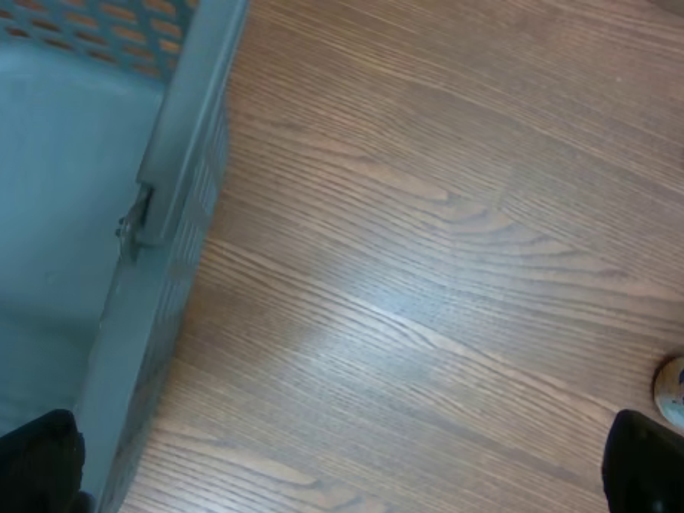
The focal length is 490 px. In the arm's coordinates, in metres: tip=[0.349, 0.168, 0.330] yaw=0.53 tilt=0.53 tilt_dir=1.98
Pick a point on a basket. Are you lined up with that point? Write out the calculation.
Basket: pixel (36, 136)
Spot straight below the gripper: (291, 331)
Gap right in the picture ≈ -0.220 m
Gap up in the picture ≈ 0.163 m
Picture right, in the arm's axes = (cos(yaw), sin(yaw)) = (cos(0.53), sin(0.53)) = (0.863, 0.506)
Picture up, in the arm's axes = (-sin(yaw), cos(yaw)) = (-0.506, 0.863)
Move = gap right · picture right + gap up · picture up = -0.220 · (0.863, 0.506) + 0.163 · (-0.506, 0.863) = (-0.272, 0.029) m
Goal = tip + move = (0.349, 0.168) + (-0.272, 0.029) = (0.077, 0.197) m
Length of the move = √((-0.272)² + 0.029²) = 0.274 m
Lined up (within 0.02 m)? 0.274 ≥ 0.02, so no
